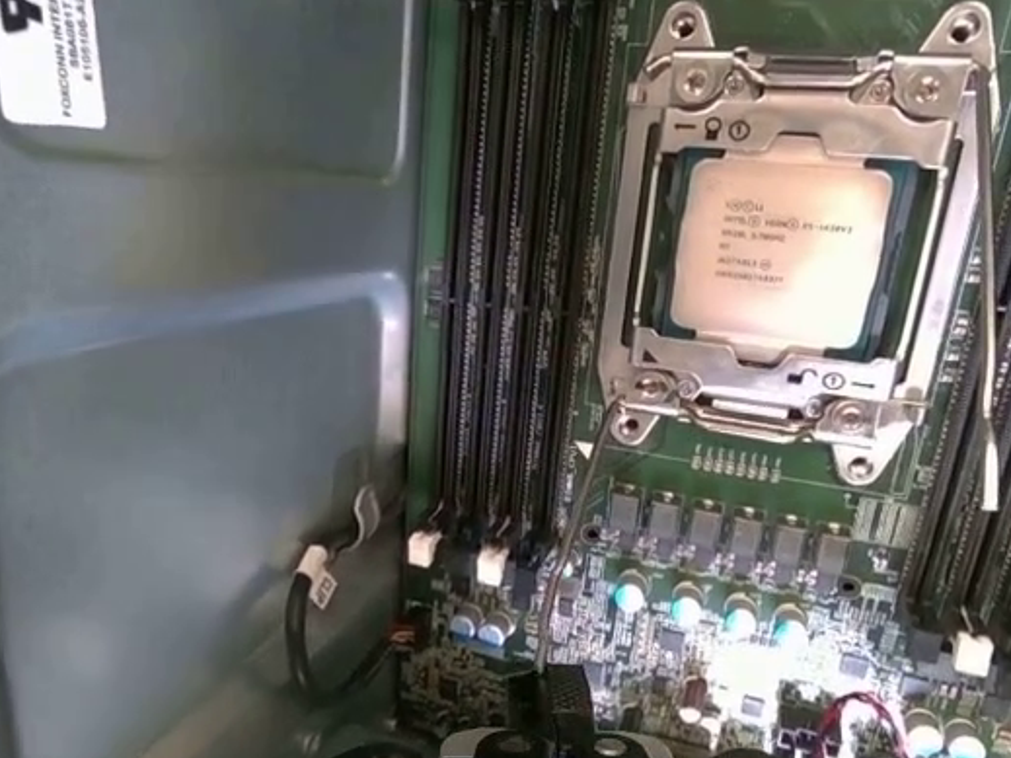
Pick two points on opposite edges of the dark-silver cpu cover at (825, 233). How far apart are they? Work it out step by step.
Actual size ≈ 7.6 cm
Opposite edges: (616, 208), (966, 250)
Apparent size = √((966 − 616)² + (250 − 208)²) = 353 px
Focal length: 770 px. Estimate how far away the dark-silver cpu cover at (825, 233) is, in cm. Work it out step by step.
Distance = focal length × actual size ÷ apparent size = 770 × 7.6 ÷ 353 = 16.6 cm
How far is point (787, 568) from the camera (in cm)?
19.5
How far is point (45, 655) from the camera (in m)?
0.120
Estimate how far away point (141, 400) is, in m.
0.130
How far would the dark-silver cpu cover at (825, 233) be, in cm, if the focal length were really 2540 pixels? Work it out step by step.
Distance = focal length × actual size ÷ apparent size = 2540 × 7.6 ÷ 353 = 54.7 cm
